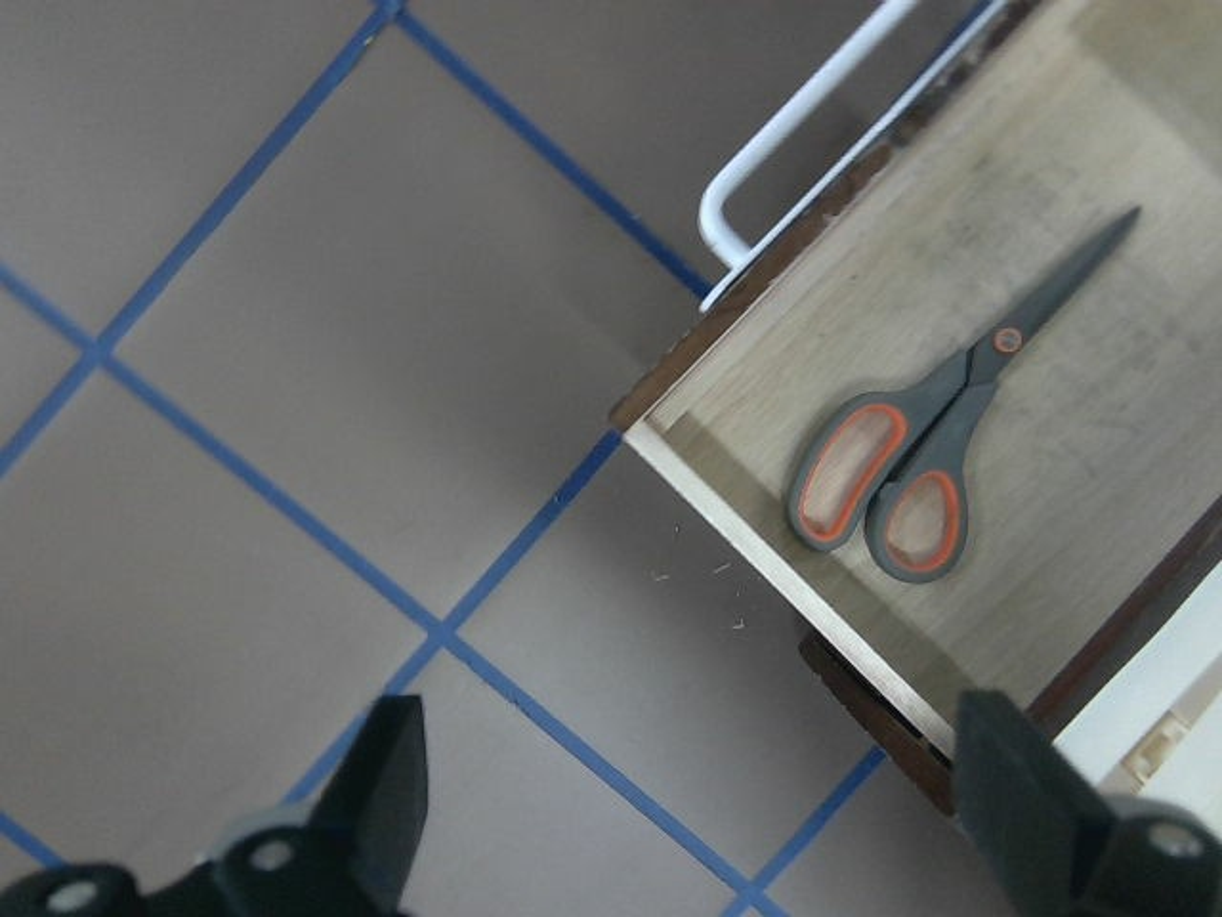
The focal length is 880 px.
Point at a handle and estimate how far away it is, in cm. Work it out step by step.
Pixel: (875, 428)
Opposite edges: (837, 411), (898, 457)
Span in pixels = √((898 - 837)² + (457 - 411)²) = 76 px
True span ≈ 3.1 cm
Distance = focal length · true span / span in pixels = 880 · 3.1 / 76 = 35.9 cm
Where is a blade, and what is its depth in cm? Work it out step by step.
Pixel: (1037, 306)
Opposite edges: (970, 374), (1138, 207)
Span in pixels = √((1138 - 970)² + (374 - 207)²) = 237 px
True span ≈ 9.9 cm
Distance = focal length · true span / span in pixels = 880 · 9.9 / 237 = 36.8 cm
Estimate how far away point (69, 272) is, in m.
0.470
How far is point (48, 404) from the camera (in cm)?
47.2
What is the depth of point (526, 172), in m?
0.480
